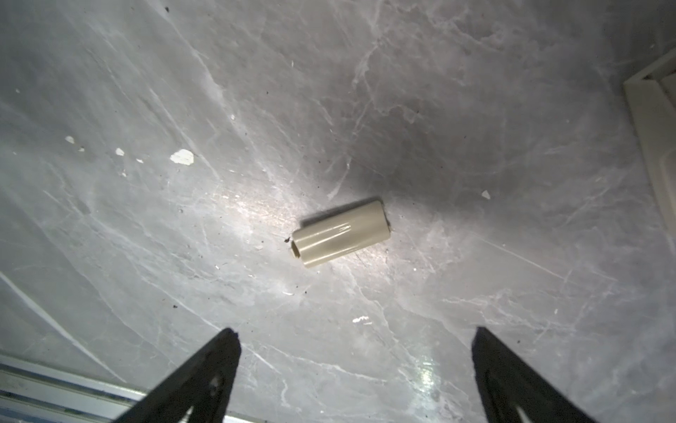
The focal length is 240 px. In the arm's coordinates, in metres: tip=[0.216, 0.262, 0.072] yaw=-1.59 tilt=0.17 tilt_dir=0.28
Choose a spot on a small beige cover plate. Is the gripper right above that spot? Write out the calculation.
Small beige cover plate: at (342, 234)
Spot straight below the gripper: (356, 256)
Gap right in the picture ~ -0.008 m
Gap up in the picture ~ 0.015 m
Picture right, in the arm's axes = (cos(yaw), sin(yaw)) = (cos(-1.59), sin(-1.59)) = (-0.019, -1.000)
Picture up, in the arm's axes = (-sin(yaw), cos(yaw)) = (1.000, -0.019)
Move = gap right * picture right + gap up * picture up = -0.008 * (-0.019, -1.000) + 0.015 * (1.000, -0.019) = (0.015, 0.008) m
Goal = tip + move = (0.216, 0.262) + (0.015, 0.008) = (0.231, 0.270) m
Distance to move = sqrt(0.015**2 + 0.008**2) = 0.017 m
Lined up (within 0.02 m)? 0.017 < 0.02, so yes
